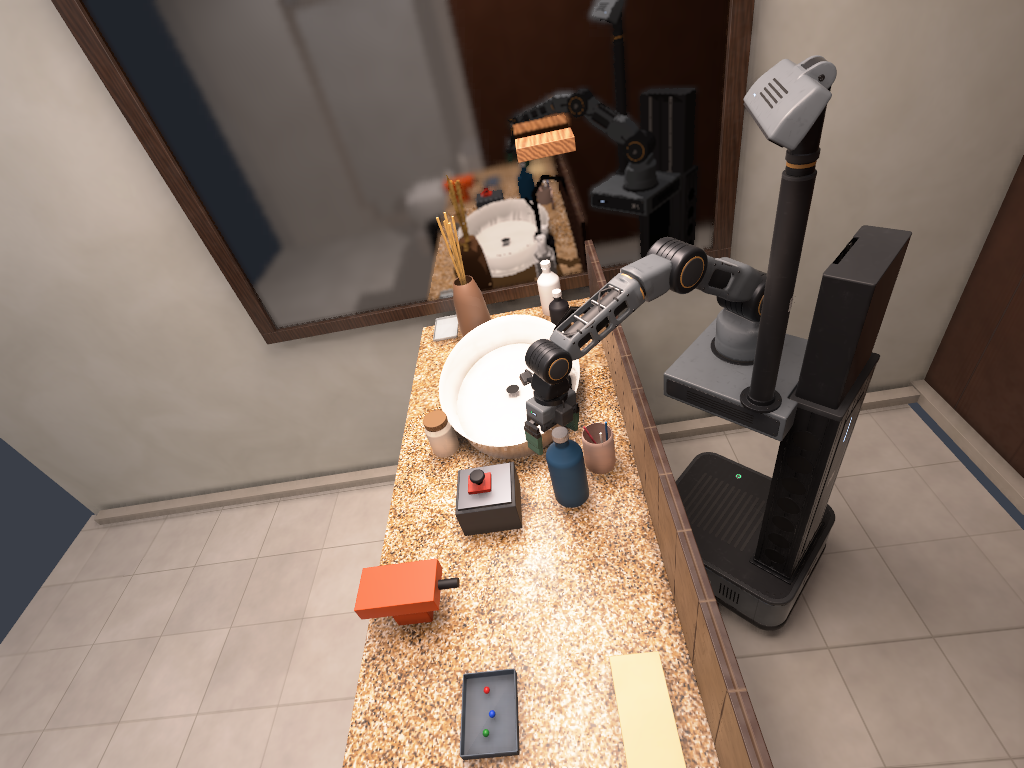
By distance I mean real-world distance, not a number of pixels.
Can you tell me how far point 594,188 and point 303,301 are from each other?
3.730 feet

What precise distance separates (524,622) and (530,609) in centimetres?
2.9

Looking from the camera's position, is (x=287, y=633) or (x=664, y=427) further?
(x=664, y=427)

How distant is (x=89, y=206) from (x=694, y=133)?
2002mm

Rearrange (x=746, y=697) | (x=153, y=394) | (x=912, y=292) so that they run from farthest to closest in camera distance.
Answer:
(x=153, y=394)
(x=912, y=292)
(x=746, y=697)

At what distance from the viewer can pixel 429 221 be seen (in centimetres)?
173.1

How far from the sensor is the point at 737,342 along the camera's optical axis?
1272mm

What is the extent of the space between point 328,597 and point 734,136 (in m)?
2.289

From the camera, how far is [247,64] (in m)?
1.422

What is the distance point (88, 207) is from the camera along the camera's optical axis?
67.43 inches

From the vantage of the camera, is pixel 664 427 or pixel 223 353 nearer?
pixel 223 353

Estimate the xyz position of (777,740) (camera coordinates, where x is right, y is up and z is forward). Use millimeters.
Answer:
(786, -1055, 1503)

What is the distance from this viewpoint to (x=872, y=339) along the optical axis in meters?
1.158

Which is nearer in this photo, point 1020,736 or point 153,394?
point 1020,736

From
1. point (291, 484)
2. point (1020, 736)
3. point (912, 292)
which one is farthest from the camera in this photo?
point (291, 484)

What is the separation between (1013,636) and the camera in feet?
5.195

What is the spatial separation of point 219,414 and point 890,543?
9.245 ft

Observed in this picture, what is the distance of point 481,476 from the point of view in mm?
1158

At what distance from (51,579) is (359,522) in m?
1.586

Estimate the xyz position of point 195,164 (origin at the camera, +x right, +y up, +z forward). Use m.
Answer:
(-0.991, 0.687, 1.590)

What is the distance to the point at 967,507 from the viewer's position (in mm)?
1912

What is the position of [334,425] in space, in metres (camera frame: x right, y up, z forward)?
(-0.843, -0.197, 2.411)

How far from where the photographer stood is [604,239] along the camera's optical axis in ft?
5.879
